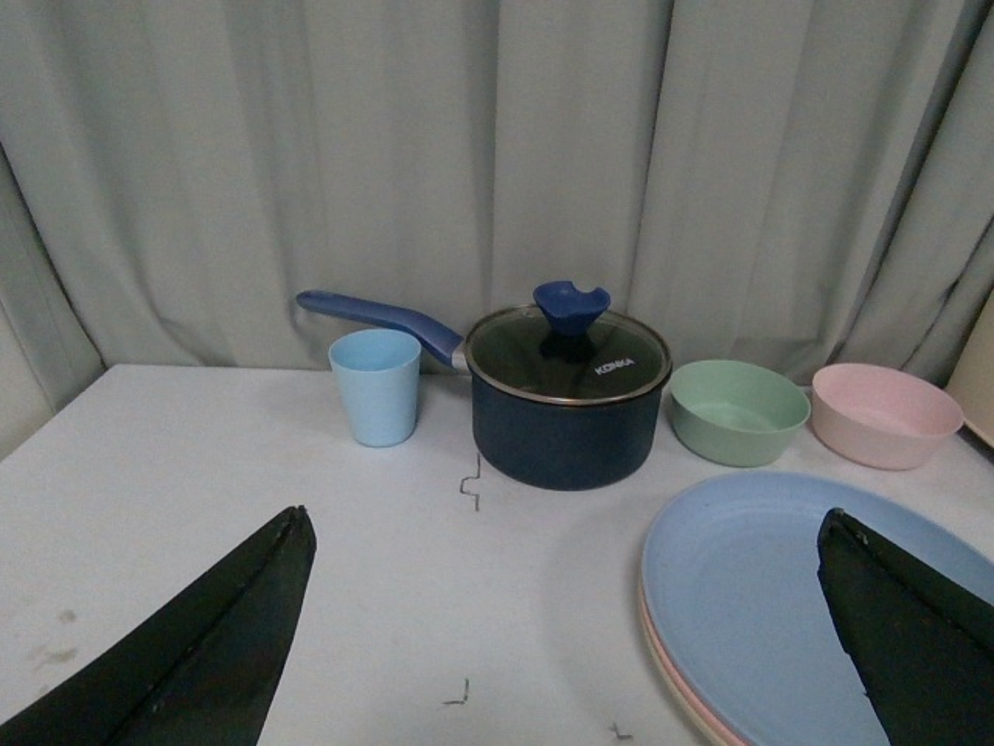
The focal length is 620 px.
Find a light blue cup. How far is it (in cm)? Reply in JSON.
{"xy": [392, 412], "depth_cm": 51.9}
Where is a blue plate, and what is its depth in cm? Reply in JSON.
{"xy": [736, 605], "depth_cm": 38.9}
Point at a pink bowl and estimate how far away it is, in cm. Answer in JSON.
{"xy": [886, 400], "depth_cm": 59.2}
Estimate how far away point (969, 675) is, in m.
0.072
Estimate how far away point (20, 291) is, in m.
0.537
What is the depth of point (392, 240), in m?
0.545
